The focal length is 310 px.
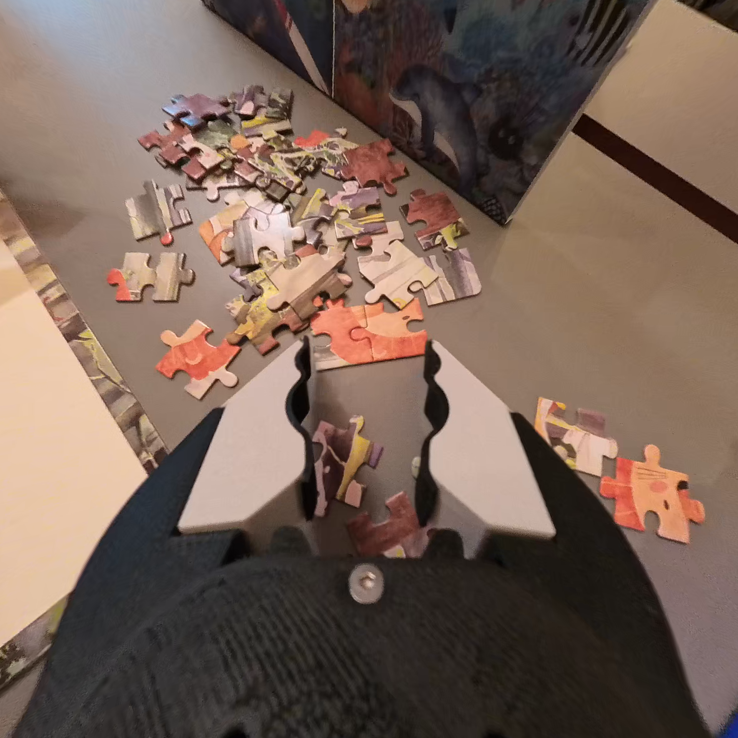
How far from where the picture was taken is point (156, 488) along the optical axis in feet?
0.225

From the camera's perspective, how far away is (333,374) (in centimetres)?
16.5

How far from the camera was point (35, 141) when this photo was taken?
20.5 centimetres

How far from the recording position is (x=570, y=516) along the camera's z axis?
6.4cm

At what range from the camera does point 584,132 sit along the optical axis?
0.214 meters

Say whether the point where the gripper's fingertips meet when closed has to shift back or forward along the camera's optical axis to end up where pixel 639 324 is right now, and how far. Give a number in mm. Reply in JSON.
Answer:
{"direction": "forward", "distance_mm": 22}

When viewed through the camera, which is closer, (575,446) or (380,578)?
(380,578)

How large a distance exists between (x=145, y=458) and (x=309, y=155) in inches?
7.97

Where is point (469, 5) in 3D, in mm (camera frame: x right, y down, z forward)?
(44, -159, 135)

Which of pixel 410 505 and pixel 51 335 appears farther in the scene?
pixel 51 335

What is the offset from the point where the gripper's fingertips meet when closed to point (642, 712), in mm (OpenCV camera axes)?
(34, 57, -114)

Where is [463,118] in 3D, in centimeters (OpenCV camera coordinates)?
(5.1, -13.5, 16.7)

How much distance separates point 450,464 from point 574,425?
0.120 metres

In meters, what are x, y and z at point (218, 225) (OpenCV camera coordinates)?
(-0.091, -0.086, 0.187)

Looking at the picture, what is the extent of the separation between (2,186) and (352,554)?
30.3 centimetres

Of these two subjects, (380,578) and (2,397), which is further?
(2,397)

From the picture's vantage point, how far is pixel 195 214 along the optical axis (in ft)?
0.631

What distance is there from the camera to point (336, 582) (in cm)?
5.0

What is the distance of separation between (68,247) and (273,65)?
0.191m

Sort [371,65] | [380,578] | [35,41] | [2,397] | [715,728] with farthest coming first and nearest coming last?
[35,41]
[371,65]
[2,397]
[715,728]
[380,578]

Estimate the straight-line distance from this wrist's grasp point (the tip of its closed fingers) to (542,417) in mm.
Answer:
98

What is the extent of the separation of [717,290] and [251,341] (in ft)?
0.882

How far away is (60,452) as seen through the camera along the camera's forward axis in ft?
0.496

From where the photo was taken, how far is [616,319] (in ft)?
0.576

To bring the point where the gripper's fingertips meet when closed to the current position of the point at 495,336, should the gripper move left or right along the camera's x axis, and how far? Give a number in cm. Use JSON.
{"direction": "right", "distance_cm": 7.0}

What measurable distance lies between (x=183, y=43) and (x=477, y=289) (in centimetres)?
28.8

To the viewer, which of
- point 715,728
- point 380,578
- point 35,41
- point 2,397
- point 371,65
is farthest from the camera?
point 35,41
